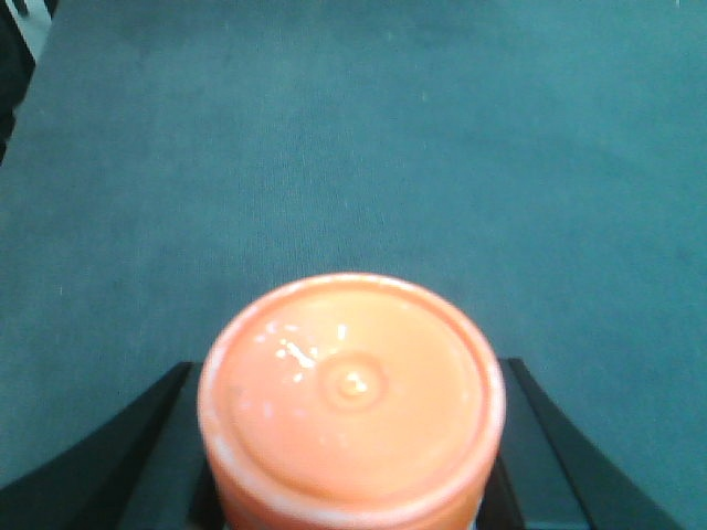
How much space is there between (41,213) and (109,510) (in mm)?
498

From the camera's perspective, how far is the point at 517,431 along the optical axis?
86mm

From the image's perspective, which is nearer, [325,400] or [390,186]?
[325,400]

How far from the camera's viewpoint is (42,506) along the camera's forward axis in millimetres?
66

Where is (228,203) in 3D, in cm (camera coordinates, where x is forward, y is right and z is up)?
(51.3, -10.7, 3.5)

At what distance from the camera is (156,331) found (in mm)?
429

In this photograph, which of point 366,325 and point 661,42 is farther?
point 661,42

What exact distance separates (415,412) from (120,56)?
67.0 centimetres

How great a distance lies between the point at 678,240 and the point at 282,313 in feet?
1.70

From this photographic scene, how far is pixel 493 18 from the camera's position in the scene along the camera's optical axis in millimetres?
714

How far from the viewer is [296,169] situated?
0.54m

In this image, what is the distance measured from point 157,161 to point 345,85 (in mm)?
227

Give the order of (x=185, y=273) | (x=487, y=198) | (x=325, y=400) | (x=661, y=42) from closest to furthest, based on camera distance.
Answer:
(x=325, y=400) → (x=185, y=273) → (x=487, y=198) → (x=661, y=42)

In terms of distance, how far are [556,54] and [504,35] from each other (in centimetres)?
6.9

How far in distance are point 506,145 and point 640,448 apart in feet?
1.02

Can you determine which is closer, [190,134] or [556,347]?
[556,347]

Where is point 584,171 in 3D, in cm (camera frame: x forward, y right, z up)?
(55.1, 24.7, 7.0)

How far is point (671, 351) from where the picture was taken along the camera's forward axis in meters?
0.43

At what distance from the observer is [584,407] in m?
0.40

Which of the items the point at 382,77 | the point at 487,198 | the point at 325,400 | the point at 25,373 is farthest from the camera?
the point at 382,77

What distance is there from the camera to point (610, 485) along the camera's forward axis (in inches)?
2.96

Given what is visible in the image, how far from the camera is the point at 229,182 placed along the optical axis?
1.734 feet

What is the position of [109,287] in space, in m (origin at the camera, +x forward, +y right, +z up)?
(0.452, -0.192, -0.039)
